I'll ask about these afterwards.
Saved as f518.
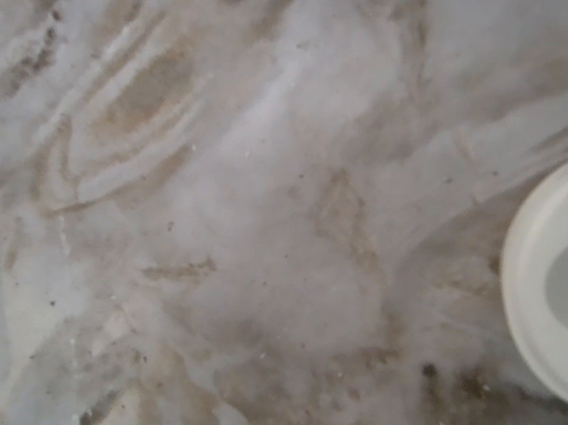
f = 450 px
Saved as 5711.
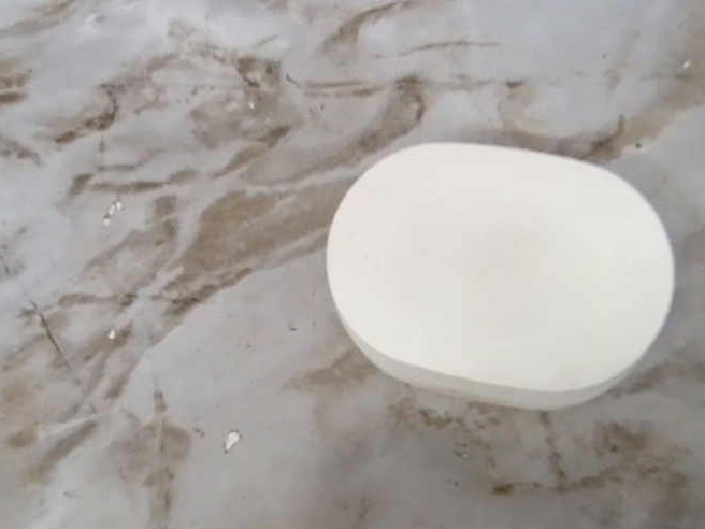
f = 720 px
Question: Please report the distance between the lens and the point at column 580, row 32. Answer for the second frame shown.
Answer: 16.9 centimeters.

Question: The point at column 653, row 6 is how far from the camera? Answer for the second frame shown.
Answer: 16.8 centimeters.

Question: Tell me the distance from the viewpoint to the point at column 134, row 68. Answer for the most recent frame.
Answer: 18.3 centimeters.

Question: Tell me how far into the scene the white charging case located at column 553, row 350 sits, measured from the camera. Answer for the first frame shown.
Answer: 6.3 centimeters.

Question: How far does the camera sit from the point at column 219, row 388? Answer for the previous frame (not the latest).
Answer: 10.2 centimeters.

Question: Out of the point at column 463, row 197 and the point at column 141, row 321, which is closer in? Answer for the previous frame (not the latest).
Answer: The point at column 463, row 197.

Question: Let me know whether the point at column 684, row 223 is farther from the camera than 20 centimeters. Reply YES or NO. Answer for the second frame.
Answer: NO.

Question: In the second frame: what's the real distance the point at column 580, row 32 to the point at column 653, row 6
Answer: 1.6 centimeters.

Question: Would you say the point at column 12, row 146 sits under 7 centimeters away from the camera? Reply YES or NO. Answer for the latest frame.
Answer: NO.

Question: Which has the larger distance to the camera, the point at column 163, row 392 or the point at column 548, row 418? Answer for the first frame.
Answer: The point at column 163, row 392.

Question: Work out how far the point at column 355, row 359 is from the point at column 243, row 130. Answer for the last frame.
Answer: 5.8 centimeters.

